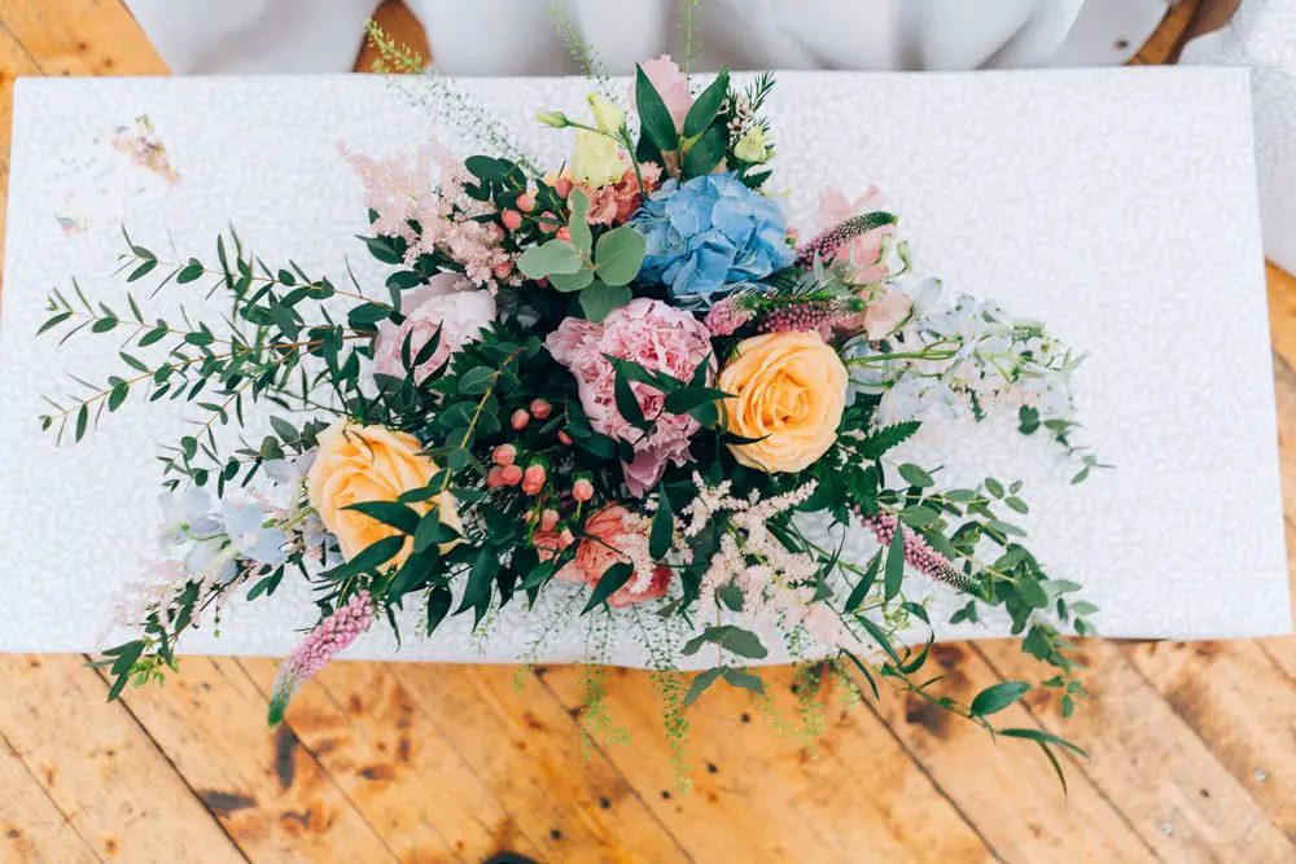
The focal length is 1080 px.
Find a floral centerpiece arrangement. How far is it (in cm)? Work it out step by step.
Pixel: (600, 413)
Edges: (56, 406), (1090, 460)
Span in pixels = sqrt((1090 - 56)**2 + (460 - 406)**2) = 1035 px
Actual span ~ 66.2 cm
Depth = focal length * actual span / span in pixels = 1080 * 66.2 / 1035 = 69.1 cm
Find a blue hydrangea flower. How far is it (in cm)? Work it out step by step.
Pixel: (710, 237)
Edges: (639, 232), (787, 235)
Span in pixels = sqrt((787 - 639)**2 + (235 - 232)**2) = 148 px
Actual span ~ 9.0 cm
Depth = focal length * actual span / span in pixels = 1080 * 9.0 / 148 = 65.7 cm
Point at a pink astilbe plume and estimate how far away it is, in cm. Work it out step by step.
Pixel: (432, 210)
Edges: (340, 144), (519, 280)
Span in pixels = sqrt((519 - 340)**2 + (280 - 144)**2) = 225 px
Actual span ~ 13.9 cm
Depth = focal length * actual span / span in pixels = 1080 * 13.9 / 225 = 66.7 cm
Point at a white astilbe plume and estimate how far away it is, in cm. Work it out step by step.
Pixel: (762, 562)
Edges: (694, 474), (835, 647)
Span in pixels = sqrt((835 - 694)**2 + (647 - 474)**2) = 223 px
Actual span ~ 13.8 cm
Depth = focal length * actual span / span in pixels = 1080 * 13.8 / 223 = 66.8 cm
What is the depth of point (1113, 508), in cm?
95.0
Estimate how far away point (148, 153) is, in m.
0.964
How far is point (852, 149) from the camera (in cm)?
95.7
